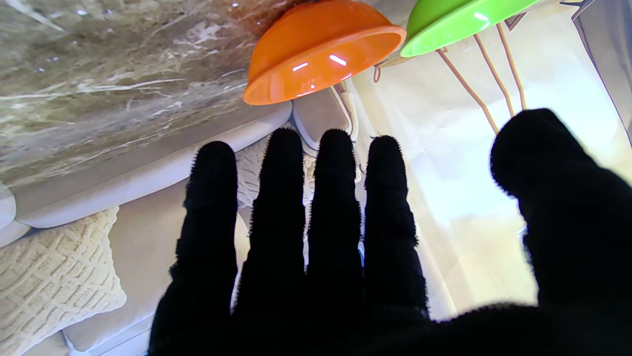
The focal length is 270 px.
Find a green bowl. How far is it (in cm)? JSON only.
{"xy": [444, 20], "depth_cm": 21.7}
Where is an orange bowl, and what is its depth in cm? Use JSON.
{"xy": [332, 36], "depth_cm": 17.3}
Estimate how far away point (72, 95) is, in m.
0.213
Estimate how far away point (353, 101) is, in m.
0.565
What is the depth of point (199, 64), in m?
0.245
